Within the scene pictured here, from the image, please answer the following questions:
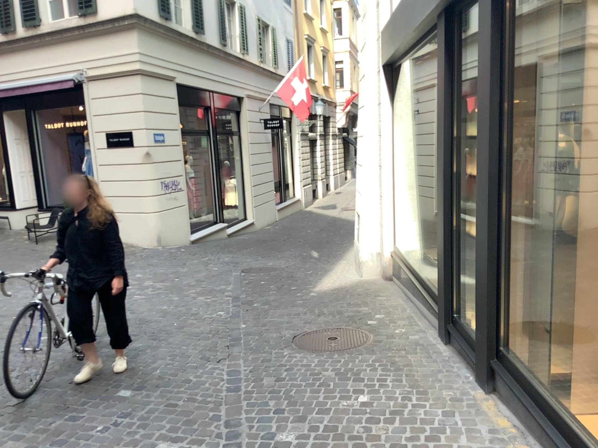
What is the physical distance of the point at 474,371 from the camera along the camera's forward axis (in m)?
3.37

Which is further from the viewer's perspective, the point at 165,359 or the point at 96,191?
the point at 165,359

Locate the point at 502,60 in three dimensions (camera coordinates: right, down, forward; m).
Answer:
(1.22, -0.96, 2.88)

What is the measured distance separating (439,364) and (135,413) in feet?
7.30

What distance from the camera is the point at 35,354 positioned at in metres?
4.27

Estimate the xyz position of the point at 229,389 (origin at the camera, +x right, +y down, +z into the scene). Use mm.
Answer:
(-474, 1209, 3609)

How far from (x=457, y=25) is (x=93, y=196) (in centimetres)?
309

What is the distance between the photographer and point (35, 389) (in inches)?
143

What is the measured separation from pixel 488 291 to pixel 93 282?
9.33 feet

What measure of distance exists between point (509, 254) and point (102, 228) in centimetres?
290

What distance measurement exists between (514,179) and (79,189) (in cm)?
309

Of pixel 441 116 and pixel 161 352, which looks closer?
pixel 441 116

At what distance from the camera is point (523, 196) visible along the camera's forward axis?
311 centimetres

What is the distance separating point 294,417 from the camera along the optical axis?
10.1 feet

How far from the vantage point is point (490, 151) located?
9.74ft

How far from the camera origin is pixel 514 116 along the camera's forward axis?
3.00m

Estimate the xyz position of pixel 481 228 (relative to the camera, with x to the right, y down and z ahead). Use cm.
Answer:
(116, 3, 306)

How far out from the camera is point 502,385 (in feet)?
10.1

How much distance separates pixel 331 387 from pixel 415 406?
2.13ft

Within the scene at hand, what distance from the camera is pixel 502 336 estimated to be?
313 centimetres
